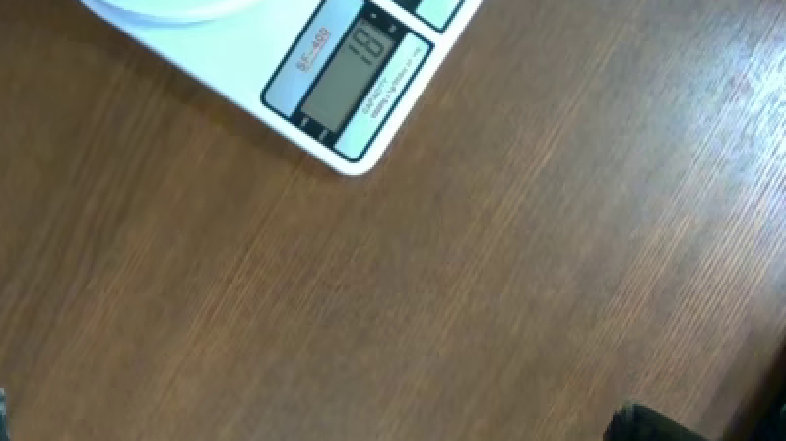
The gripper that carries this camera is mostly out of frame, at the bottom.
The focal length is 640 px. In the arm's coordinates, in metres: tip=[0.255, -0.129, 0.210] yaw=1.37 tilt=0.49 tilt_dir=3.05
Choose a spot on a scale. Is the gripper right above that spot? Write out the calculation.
Scale: pixel (310, 12)
Where the gripper would land: (338, 289)
Error right in the image ≈ -0.014 m
Error up in the image ≈ 0.129 m
Image right, in the arm's axes = (cos(yaw), sin(yaw)) = (cos(1.37), sin(1.37)) = (0.199, 0.980)
Image up, in the arm's axes = (-sin(yaw), cos(yaw)) = (-0.980, 0.199)
Move = error right × image right + error up × image up = -0.014 × (0.199, 0.980) + 0.129 × (-0.980, 0.199) = (-0.129, 0.012) m
Target = tip + move = (0.255, -0.129) + (-0.129, 0.012) = (0.126, -0.117) m
Distance to move = √((-0.129)² + 0.012²) = 0.130 m
Lined up (within 0.02 m)? 0.130 ≥ 0.02, so no
